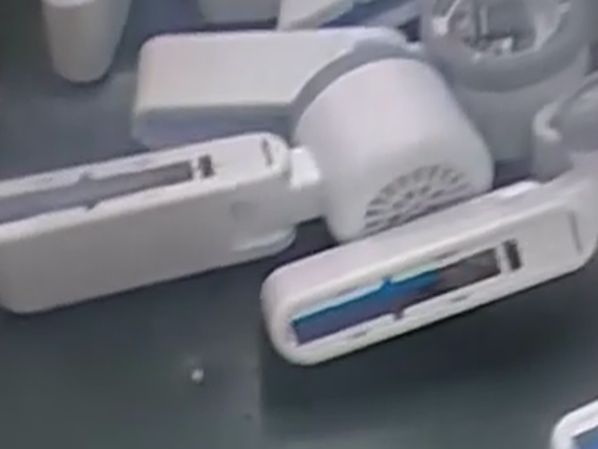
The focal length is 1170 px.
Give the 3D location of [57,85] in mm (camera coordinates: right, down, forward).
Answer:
(-97, -56, 472)

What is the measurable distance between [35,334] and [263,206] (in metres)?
0.088

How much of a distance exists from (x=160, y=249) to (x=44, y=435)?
0.070 meters

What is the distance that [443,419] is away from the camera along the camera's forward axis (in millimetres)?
358

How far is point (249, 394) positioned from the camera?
0.376 meters

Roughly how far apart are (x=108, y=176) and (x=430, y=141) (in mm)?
105

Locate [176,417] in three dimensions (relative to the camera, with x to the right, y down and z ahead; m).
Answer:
(-0.040, 0.062, 0.376)

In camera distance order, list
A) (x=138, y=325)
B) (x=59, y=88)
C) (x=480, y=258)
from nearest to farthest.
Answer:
(x=480, y=258)
(x=138, y=325)
(x=59, y=88)

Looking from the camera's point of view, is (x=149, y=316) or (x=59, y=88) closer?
(x=149, y=316)

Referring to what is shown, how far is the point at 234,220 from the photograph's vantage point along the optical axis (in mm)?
385

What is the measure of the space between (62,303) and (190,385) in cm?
5.3

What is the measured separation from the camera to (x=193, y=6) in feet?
1.725

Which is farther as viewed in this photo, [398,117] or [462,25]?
[462,25]

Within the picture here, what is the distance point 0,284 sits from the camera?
386 mm

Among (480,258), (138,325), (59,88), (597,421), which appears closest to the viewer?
(597,421)

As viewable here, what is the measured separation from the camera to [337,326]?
1.154 feet

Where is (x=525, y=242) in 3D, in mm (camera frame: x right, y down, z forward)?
(68, 5, 354)

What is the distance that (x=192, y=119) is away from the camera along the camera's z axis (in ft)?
1.445

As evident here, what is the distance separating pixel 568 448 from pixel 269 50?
0.663 ft

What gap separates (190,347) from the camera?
38.2cm

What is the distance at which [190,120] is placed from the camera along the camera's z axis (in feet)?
1.444

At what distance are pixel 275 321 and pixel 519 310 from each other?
3.01 inches

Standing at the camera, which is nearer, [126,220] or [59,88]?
[126,220]
